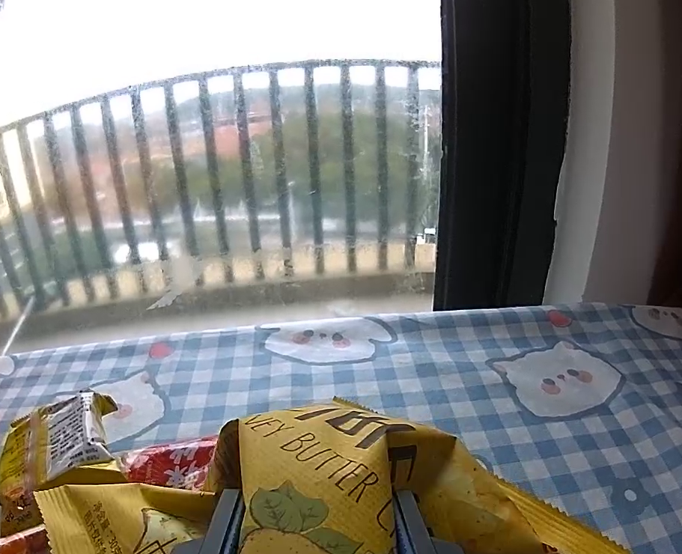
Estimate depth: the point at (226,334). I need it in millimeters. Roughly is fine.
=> 374
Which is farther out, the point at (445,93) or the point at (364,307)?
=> point at (364,307)
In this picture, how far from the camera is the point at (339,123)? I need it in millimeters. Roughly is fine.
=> 533
